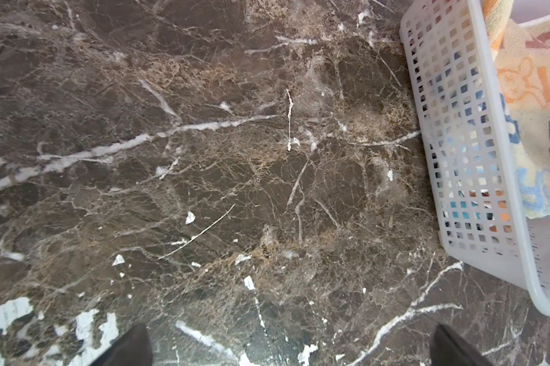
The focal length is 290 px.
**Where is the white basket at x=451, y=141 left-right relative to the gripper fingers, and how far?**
Right by 17.5 cm

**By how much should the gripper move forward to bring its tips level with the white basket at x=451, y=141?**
22.4 cm

